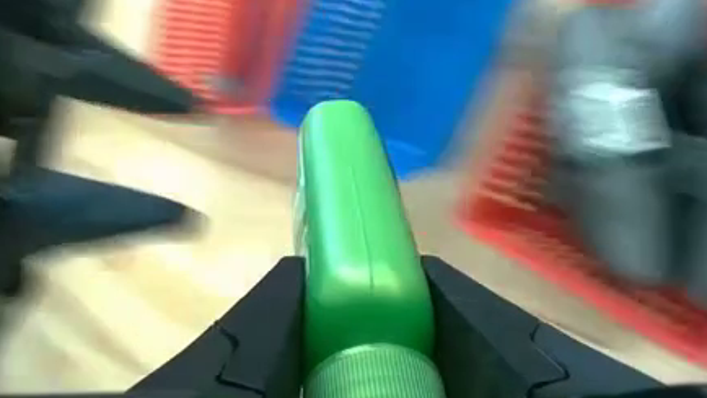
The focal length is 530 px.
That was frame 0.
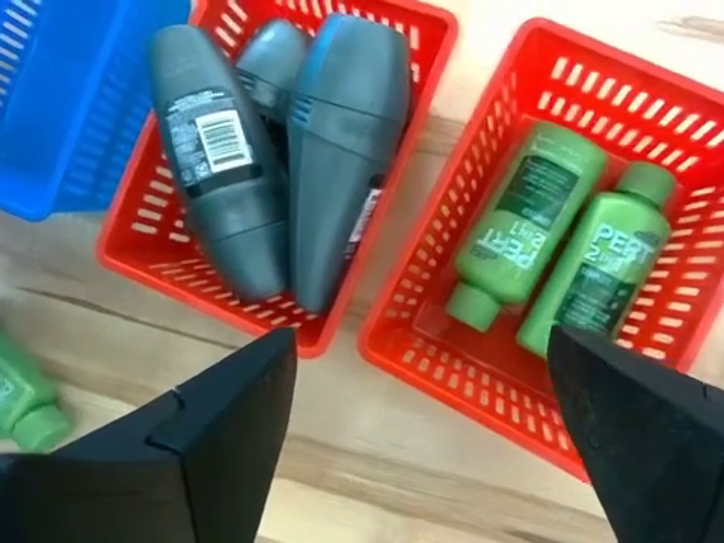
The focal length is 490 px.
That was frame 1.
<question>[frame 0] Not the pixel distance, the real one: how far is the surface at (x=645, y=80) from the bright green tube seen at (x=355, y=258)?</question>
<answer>Best guess: 165 mm.</answer>
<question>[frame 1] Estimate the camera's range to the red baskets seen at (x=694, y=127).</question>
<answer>The depth is 198 mm.</answer>
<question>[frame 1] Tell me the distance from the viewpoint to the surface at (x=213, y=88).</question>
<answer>196 mm or so.</answer>
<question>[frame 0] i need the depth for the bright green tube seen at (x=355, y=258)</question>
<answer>89 mm, roughly.</answer>
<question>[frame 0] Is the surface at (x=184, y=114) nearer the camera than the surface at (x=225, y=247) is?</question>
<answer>Yes</answer>
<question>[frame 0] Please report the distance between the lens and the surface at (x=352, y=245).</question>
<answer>Around 93 mm.</answer>
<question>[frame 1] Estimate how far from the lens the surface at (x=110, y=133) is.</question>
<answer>The surface at (x=110, y=133) sits about 247 mm away.</answer>
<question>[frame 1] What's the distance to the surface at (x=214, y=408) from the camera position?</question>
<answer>Close to 70 mm.</answer>
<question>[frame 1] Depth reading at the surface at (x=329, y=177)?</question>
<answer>Around 176 mm.</answer>
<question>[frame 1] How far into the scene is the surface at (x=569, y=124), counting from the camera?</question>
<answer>Around 232 mm.</answer>
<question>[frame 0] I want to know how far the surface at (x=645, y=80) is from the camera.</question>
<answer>I'd estimate 202 mm.</answer>
